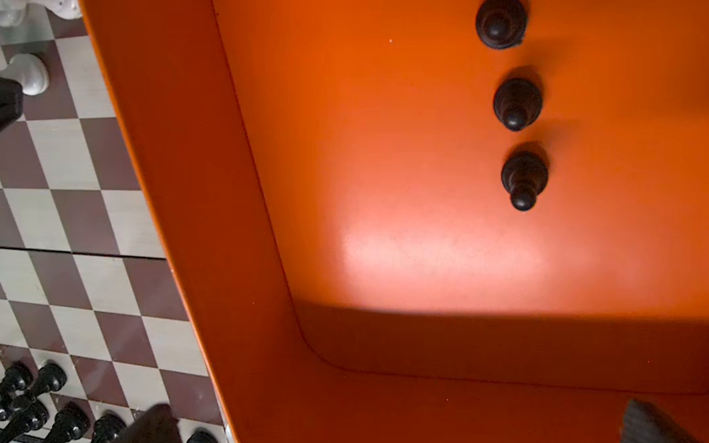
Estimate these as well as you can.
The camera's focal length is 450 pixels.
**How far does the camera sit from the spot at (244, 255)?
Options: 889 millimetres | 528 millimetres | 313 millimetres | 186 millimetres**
186 millimetres

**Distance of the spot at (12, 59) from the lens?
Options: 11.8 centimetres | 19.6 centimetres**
19.6 centimetres

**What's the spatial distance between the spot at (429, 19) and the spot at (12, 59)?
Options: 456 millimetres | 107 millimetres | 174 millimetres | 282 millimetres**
174 millimetres

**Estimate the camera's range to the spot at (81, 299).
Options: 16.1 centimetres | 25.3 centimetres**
25.3 centimetres

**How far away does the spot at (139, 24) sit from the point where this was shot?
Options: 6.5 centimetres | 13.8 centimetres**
13.8 centimetres

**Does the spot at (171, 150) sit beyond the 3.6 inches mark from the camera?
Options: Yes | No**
Yes

